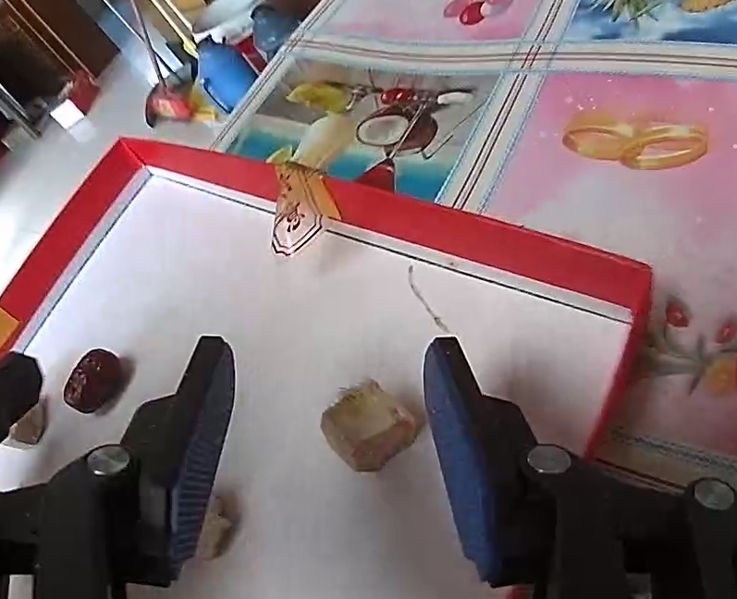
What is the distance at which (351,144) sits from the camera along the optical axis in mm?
246

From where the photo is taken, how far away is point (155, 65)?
1992 mm

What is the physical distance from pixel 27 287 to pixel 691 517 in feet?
0.952

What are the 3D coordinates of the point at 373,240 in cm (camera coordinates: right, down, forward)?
(0.2, -2.0, 19.8)

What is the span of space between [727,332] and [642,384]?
0.028 m

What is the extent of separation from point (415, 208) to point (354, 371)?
5.3 cm

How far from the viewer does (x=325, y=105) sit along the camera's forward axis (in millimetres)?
265

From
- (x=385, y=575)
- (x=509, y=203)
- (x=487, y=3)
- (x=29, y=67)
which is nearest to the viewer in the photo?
(x=385, y=575)

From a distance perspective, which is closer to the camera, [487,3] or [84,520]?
[84,520]

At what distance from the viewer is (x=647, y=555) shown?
0.243 ft

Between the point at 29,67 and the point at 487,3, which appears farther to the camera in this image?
the point at 29,67

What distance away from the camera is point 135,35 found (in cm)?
323.5

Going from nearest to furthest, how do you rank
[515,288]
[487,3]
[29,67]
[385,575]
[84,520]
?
[84,520]
[385,575]
[515,288]
[487,3]
[29,67]

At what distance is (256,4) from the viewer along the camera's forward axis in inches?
61.88

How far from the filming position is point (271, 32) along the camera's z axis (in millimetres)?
1435

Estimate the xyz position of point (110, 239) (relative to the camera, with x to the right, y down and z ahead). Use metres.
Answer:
(-0.134, -0.028, 0.275)

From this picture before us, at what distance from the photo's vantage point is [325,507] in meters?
0.156

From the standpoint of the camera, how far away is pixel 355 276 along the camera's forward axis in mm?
195

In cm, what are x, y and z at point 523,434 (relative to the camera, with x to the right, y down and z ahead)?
(2.7, 2.4, 9.5)

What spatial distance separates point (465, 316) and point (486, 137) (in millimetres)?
80

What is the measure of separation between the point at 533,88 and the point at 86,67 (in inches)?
142.20

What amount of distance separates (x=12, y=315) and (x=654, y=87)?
0.310m

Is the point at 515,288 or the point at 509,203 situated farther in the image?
the point at 509,203
